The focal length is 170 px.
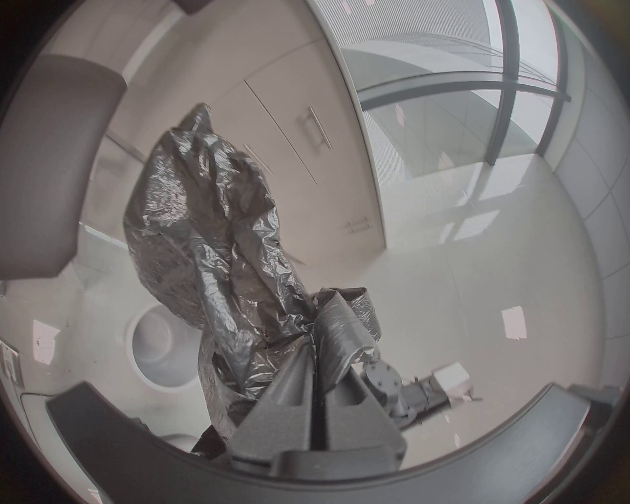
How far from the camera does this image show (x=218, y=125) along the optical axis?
386 mm

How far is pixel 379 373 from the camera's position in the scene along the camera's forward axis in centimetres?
18.2

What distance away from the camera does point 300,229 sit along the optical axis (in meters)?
0.949

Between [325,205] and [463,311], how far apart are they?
1083 mm

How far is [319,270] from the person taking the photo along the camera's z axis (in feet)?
4.639

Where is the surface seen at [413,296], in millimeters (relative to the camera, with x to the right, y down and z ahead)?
(659, 296, 1024)

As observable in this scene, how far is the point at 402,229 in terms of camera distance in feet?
4.025

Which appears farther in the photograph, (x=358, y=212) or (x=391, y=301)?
(x=391, y=301)

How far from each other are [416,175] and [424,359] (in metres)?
1.387

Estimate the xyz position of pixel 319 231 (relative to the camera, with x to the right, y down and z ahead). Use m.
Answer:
(0.025, -0.124, 0.978)

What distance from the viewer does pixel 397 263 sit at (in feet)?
3.783

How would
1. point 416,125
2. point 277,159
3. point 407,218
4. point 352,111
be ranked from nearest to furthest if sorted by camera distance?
point 352,111 → point 277,159 → point 416,125 → point 407,218

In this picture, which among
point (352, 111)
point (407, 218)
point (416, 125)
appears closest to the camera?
point (352, 111)

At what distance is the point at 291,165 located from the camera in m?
0.563

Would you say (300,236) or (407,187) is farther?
(407,187)

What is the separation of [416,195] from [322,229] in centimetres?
94.0

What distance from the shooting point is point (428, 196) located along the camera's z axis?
121.4cm

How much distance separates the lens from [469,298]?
0.848 m

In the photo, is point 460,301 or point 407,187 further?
point 407,187

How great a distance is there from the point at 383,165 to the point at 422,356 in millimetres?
1347

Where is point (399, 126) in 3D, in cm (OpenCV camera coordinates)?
(52.4, -78.2, 84.2)

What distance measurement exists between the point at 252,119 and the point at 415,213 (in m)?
1.280

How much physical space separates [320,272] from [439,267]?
0.905 m
